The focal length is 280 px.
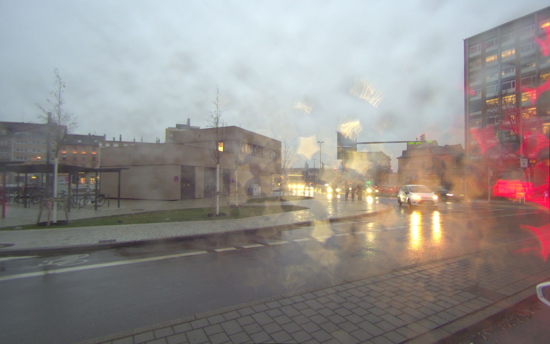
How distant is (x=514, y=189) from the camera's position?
24258 millimetres

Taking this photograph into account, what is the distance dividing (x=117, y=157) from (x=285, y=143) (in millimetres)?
15350

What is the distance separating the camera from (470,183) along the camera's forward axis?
60892mm

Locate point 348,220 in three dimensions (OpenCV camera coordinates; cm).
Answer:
(277, 172, 1092)

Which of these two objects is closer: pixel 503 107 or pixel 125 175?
pixel 125 175

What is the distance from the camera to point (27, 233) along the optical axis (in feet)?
26.8

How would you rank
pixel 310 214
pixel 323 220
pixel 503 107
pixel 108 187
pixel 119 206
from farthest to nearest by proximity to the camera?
pixel 503 107 > pixel 108 187 > pixel 119 206 > pixel 310 214 > pixel 323 220

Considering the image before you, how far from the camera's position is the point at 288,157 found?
2624 centimetres

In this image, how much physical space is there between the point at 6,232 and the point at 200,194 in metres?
17.9

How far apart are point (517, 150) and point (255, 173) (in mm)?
26620

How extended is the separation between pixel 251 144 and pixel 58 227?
2637 centimetres

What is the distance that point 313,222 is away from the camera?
10.3m

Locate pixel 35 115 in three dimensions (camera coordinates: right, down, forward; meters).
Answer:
(-9.14, -2.12, 10.69)

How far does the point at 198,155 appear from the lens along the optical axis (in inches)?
1018

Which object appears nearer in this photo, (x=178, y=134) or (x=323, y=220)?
(x=323, y=220)

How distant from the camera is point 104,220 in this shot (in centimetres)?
1164

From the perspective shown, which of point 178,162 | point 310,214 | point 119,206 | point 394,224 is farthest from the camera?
point 178,162

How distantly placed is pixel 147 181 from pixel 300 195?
14.1 meters

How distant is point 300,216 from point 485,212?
22571mm

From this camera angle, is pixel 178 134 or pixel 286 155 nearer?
pixel 286 155

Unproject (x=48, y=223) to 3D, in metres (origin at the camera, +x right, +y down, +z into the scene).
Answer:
(-8.48, 1.76, 10.47)

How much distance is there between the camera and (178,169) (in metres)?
23.6

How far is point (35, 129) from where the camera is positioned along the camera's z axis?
1088cm
